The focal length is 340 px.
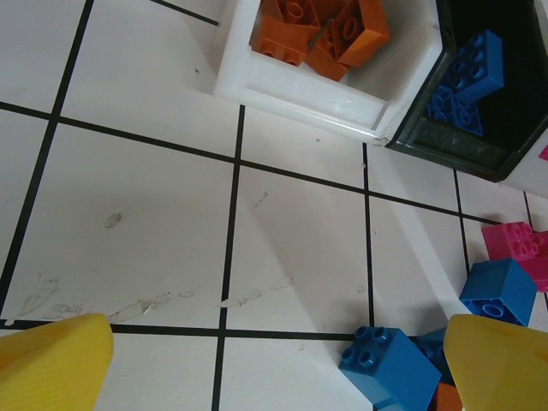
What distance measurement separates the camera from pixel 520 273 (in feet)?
0.815

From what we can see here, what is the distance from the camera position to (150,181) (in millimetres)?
185

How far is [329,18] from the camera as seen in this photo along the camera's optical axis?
250mm

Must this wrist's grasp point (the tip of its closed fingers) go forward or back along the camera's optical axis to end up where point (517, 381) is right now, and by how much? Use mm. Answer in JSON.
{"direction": "back", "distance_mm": 26}

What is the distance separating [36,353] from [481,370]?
3.89 inches

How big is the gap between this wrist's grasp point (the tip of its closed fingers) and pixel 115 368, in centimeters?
10.4

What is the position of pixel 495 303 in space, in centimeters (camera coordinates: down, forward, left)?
(6.9, 24.1, -16.0)

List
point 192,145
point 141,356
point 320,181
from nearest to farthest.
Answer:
point 141,356
point 192,145
point 320,181

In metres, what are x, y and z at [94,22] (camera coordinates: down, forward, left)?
(-0.108, 0.196, 0.104)

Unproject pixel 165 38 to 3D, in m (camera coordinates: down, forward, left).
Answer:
(-0.107, 0.213, 0.068)

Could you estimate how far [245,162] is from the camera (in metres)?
0.213

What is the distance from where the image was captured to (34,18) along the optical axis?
0.183 m

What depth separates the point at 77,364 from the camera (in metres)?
0.079

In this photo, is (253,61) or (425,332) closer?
(253,61)

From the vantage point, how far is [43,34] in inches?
7.16

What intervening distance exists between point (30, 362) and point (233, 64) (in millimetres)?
156

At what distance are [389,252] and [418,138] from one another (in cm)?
8.2

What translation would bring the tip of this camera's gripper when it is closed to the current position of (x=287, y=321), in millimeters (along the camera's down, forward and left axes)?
(32, 102, -7)

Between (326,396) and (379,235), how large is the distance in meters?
0.112

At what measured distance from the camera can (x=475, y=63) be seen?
0.889 feet

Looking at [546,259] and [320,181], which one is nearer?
[320,181]

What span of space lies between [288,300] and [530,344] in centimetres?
13.8

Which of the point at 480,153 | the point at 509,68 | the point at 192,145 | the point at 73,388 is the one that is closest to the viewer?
the point at 73,388

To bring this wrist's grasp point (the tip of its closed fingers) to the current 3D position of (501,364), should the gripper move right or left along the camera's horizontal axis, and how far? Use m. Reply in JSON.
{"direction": "right", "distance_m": 0.048}

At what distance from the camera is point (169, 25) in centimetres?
21.7

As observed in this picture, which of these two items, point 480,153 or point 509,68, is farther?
point 509,68

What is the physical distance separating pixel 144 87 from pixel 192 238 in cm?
9.4
